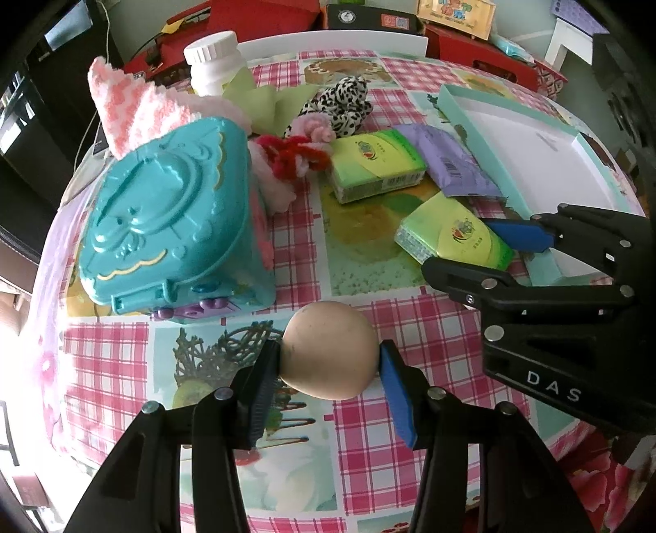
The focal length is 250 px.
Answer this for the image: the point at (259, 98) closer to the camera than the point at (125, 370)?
no
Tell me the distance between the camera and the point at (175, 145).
3 inches
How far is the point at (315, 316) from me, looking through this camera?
5 inches
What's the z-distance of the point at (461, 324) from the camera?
5 inches
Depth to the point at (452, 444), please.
2 inches
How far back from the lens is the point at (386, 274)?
6 inches
